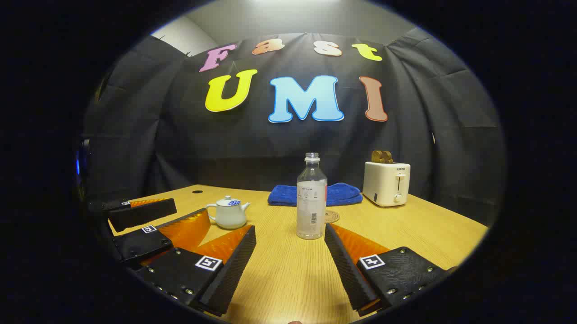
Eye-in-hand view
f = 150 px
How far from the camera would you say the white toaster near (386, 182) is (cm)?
38.3

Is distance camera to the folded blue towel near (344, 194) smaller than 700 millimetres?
Yes

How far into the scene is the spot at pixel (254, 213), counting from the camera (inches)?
16.1

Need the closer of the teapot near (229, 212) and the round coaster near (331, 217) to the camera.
teapot

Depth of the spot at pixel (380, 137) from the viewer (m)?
0.612

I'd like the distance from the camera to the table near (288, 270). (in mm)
167

